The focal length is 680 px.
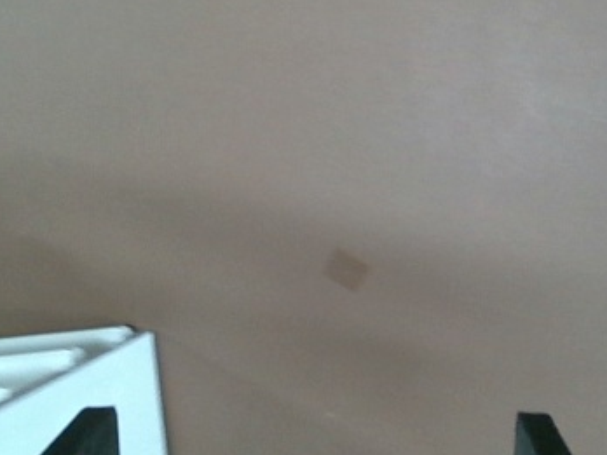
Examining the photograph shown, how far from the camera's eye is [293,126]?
52.4cm

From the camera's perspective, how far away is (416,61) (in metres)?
0.497

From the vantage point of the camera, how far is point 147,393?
1.794 ft

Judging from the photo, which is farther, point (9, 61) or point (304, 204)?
point (9, 61)

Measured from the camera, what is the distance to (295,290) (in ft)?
1.763

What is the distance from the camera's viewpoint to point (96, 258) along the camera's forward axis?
0.572m

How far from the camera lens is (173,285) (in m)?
0.560

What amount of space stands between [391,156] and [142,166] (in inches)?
7.93

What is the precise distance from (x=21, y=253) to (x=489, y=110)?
399 millimetres

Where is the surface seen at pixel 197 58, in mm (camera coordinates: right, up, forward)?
(-83, 134, 535)

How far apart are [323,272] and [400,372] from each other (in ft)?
0.318

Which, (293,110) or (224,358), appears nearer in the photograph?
(293,110)

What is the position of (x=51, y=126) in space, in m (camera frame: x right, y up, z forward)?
(-0.206, 0.084, 0.569)

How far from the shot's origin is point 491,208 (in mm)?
496

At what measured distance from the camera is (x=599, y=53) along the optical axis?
466mm

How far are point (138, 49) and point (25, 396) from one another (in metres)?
0.278

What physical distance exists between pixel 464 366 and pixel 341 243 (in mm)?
134

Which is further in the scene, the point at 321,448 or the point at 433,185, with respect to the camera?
the point at 321,448

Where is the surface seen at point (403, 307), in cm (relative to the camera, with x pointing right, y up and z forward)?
(7.7, -6.1, 51.9)

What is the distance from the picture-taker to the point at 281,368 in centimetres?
54.7

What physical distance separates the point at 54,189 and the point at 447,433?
0.371 meters
